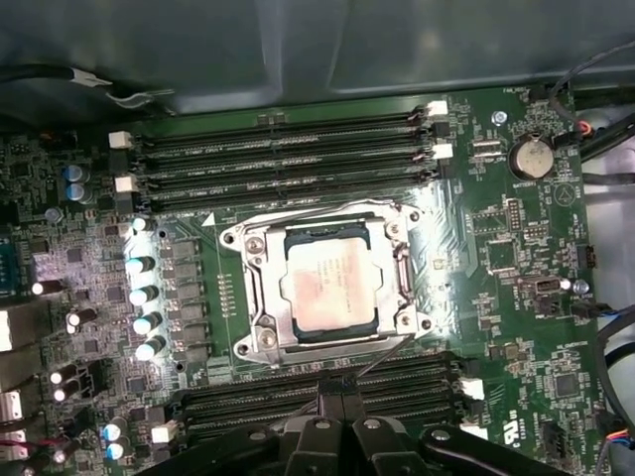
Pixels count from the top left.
Operator: What distance separates the shiny silvery cpu cover @ (260,298) from the camera, in m?
Robot: 0.193
Operator: Is the separation between pixel (184,357) and the camera under 0.4 metres? (yes/no)
Robot: Yes
Operator: Report the depth value at pixel (425,451). (in m)
Robot: 0.102
Operator: Pixel (380,330) is how far from the shiny silvery cpu cover @ (260,298), in m?
Robot: 0.061
Operator: how far away is pixel (422,416) from the camera in this shot
(in m)
Robot: 0.199
Operator: In three-dimensional space, how far apart are pixel (480,362) and pixel (425,451), in m?
Robot: 0.120
